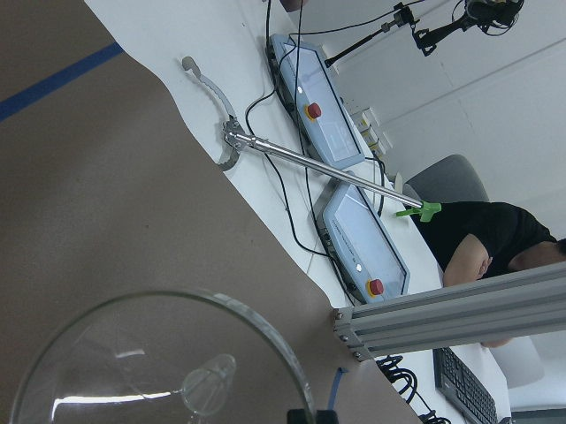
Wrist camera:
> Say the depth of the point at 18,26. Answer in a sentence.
The camera is 0.291 m from the point at 18,26.
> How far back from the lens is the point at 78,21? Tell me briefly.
Depth: 0.336 m.
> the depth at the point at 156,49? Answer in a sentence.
I'd say 0.572 m.
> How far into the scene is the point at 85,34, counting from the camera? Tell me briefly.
Around 0.338 m.
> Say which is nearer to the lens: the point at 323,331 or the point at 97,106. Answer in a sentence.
The point at 97,106 is closest.
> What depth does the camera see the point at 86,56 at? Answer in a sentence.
That's 0.331 m.
